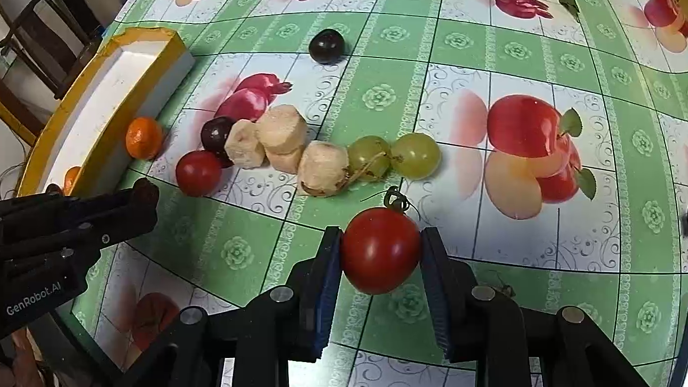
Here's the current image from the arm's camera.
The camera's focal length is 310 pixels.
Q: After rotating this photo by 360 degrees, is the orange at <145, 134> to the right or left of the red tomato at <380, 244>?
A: Left
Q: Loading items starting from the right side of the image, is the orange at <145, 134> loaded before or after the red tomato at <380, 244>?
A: After
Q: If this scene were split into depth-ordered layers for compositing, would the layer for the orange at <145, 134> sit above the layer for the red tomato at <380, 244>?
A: No
